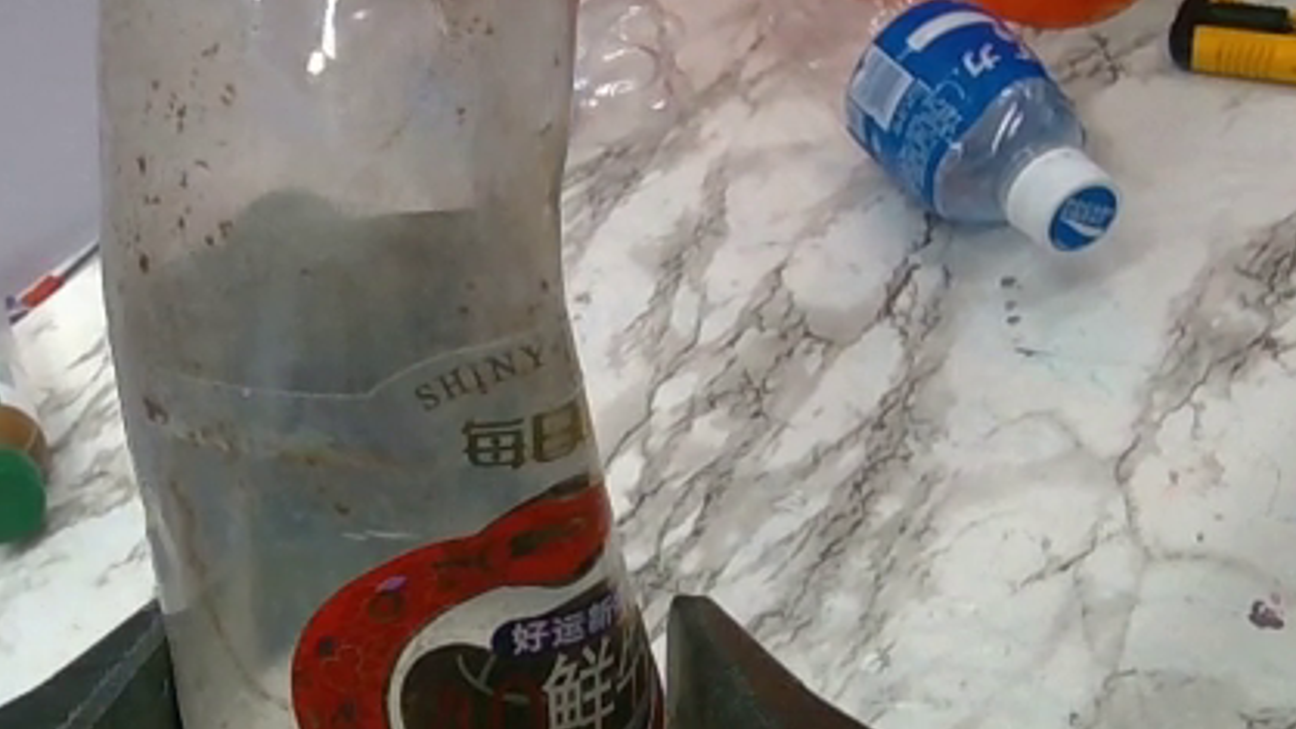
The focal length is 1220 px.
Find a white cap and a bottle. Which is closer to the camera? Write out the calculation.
White cap: pixel (1061, 200), depth ≈ 40.0 cm
Bottle: pixel (925, 76), depth ≈ 44.1 cm
Depths: 40.0 < 44.1
Answer: white cap
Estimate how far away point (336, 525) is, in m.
0.098
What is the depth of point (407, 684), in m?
0.103
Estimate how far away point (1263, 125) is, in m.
0.450
